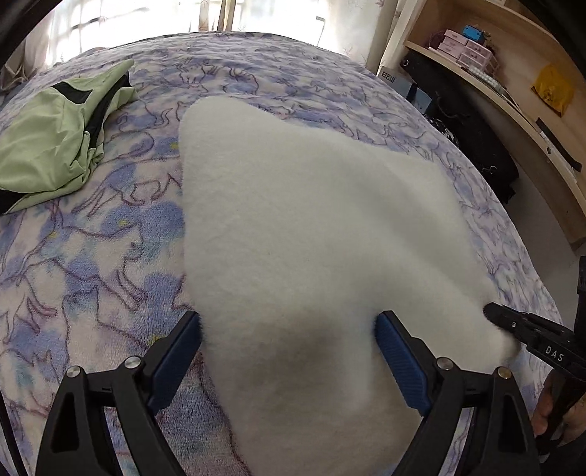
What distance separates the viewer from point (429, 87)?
30.25 inches

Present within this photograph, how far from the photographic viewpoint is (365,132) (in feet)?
1.246

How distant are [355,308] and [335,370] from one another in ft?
0.110

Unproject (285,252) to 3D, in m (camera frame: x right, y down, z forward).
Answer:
(-0.004, 0.007, 0.120)

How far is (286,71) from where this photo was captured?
0.463 meters

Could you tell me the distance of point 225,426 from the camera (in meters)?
0.108

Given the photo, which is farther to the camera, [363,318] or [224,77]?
[224,77]

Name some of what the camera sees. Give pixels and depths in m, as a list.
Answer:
- purple-and-white cat-print blanket (96, 251): 0.149 m
- large cream fleece garment (308, 228): 0.131 m

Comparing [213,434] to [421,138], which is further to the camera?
[421,138]

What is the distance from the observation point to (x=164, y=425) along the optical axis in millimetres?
96

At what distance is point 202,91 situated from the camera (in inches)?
13.01

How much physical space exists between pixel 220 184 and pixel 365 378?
138 mm

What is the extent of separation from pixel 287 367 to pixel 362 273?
0.212 ft

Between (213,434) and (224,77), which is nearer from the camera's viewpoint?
(213,434)

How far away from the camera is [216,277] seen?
11.6 cm

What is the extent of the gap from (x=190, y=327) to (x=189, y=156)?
0.125 metres

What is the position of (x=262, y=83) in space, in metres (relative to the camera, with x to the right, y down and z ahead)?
(-0.059, -0.308, 0.394)

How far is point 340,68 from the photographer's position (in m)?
0.595
